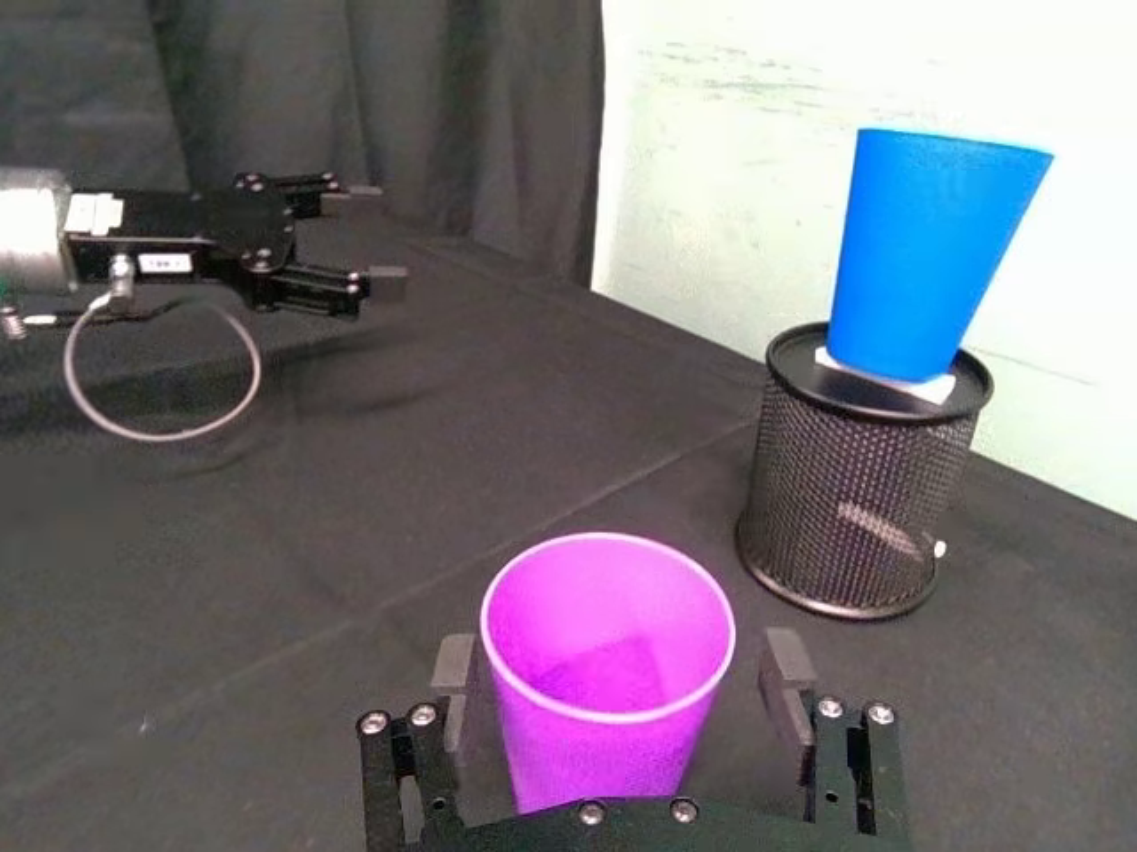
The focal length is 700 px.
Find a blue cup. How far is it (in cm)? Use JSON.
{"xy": [937, 203], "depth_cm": 22.4}
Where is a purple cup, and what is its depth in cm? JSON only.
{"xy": [617, 678], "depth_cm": 17.4}
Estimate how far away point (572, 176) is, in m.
0.913
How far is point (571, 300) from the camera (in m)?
0.615
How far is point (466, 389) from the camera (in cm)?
45.9
